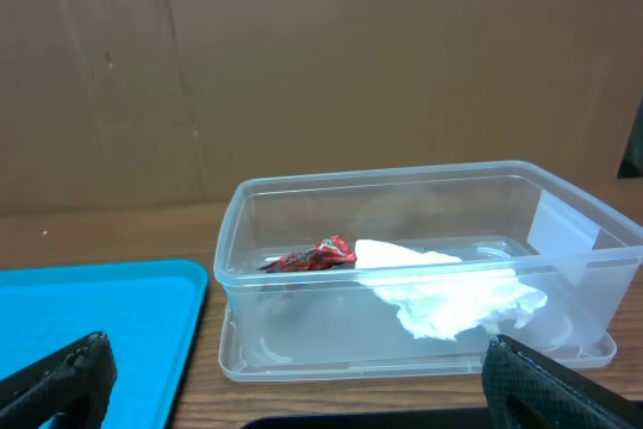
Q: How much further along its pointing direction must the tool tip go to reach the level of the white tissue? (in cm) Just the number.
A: 16.8
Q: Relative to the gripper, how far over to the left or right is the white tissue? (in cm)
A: 11.6 to the right
